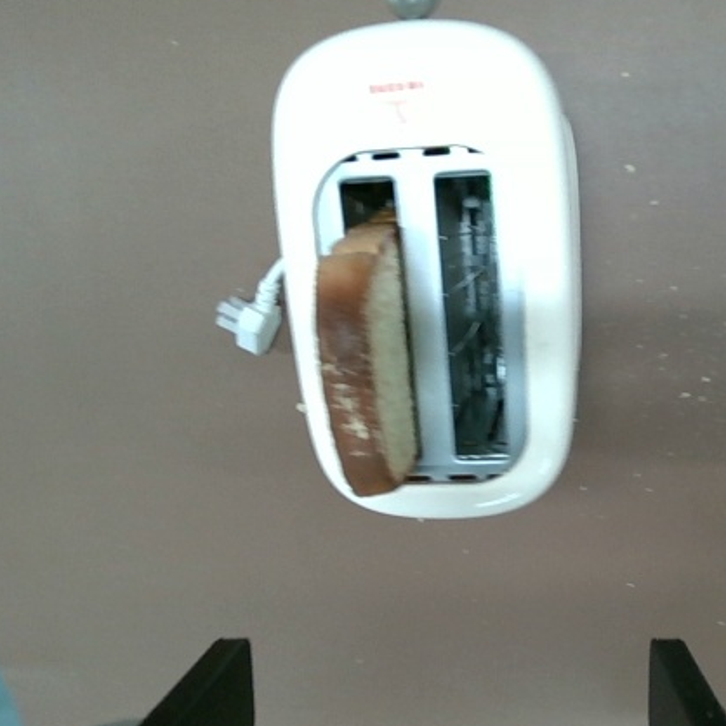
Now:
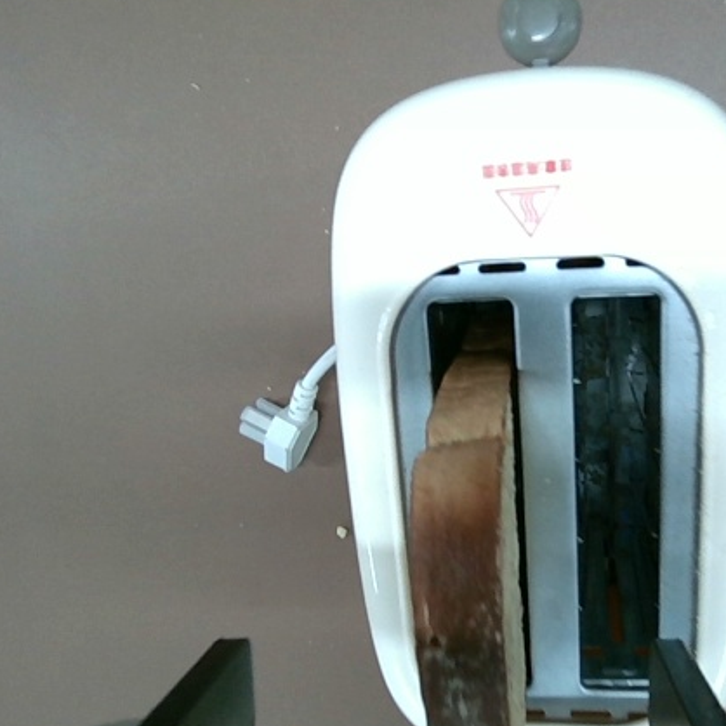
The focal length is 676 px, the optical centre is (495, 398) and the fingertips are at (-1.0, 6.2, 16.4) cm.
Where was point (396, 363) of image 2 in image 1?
[319, 226]
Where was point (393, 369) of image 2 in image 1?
[316, 229]
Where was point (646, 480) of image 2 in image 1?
[491, 309]
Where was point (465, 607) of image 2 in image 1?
[345, 338]
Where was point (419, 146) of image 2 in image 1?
[327, 73]
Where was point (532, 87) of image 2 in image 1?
[403, 32]
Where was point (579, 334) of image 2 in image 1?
[441, 204]
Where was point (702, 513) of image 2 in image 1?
[524, 321]
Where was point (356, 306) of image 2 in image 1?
[289, 184]
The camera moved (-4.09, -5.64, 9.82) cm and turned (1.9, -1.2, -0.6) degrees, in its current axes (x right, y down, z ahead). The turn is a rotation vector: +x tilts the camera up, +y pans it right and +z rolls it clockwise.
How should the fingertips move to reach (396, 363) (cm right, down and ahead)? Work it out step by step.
Match in image 1: (319, 226)
Lens distortion: small
Without the rotation = (319, 226) rotated by (-1.9, 1.2, 0.6) degrees = (337, 249)
Parallax in y = 249 - 363 = -114 px
Pixels from centre = 249 - 398 = -149 px
Depth = (focal length * move down - pixels from centre * move ahead) / parallax = (676 * (-5.64) - (-149) * 9.82) / (-114) = (-3812.64 - (-1463.18)) / (-114) = -2349.46 / (-114) = 20.6 cm
Right of the camera = (x - centre x) * depth / focal length = (396 - 495) * 20.6 / 676 = -3.0 cm
Down from the camera = (y - centre y) * depth / focal length = (363 - 398) * 20.6 / 676 = -1.1 cm
Offset = (right, down, depth) - fingertips = (-3.0, -1.1, 20.6) - (-1.0, 6.2, 16.4) = (-2.0, -7.3, 4.2) cm
Between the fingers? no
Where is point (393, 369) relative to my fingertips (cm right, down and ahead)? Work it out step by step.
Match in image 1: (316, 229)
Lens distortion: small
Without the rotation = (316, 229) rotated by (-1.9, 1.2, 0.6) degrees = (334, 252)
Parallax in y = 252 - 369 = -117 px
Pixels from centre = 252 - 398 = -146 px
Depth = (focal length * move down - pixels from centre * move ahead) / parallax = (676 * (-5.64) - (-146) * 9.82) / (-117) = (-3812.64 - (-1433.72)) / (-117) = -2378.92 / (-117) = 20.3 cm
Right of the camera = (x - centre x) * depth / focal length = (393 - 495) * 20.3 / 676 = -3.1 cm
Down from the camera = (y - centre y) * depth / focal length = (369 - 398) * 20.3 / 676 = -0.9 cm
Offset = (right, down, depth) - fingertips = (-3.1, -0.9, 20.3) - (-1.0, 6.2, 16.4) = (-2.1, -7.1, 3.9) cm
Between the fingers? no
